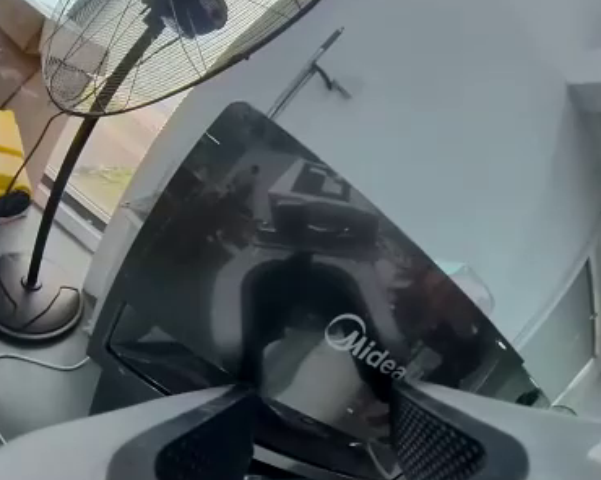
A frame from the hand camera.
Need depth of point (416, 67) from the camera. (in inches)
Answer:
30.2
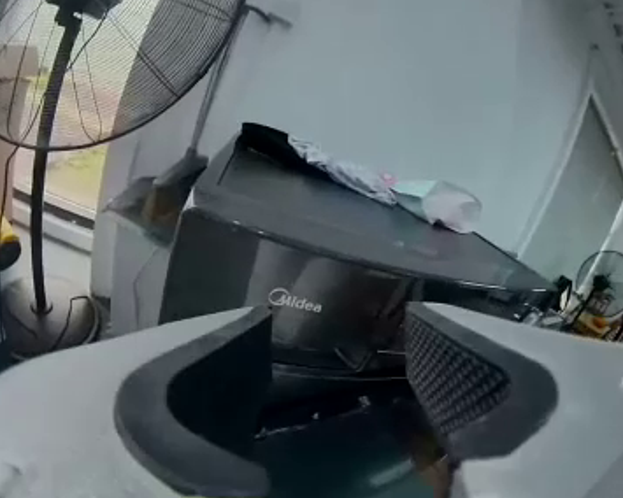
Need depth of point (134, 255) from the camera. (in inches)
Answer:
28.7
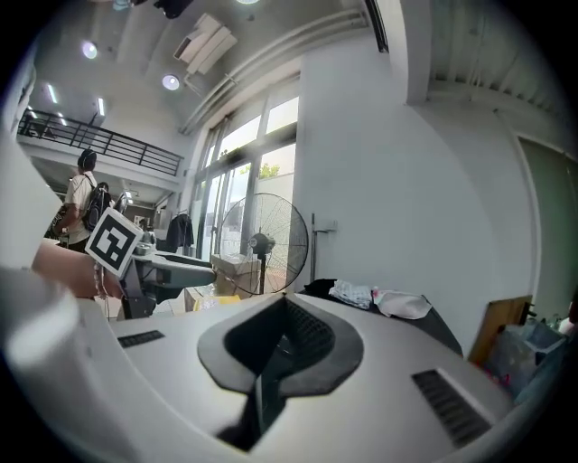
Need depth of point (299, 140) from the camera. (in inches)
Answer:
52.3
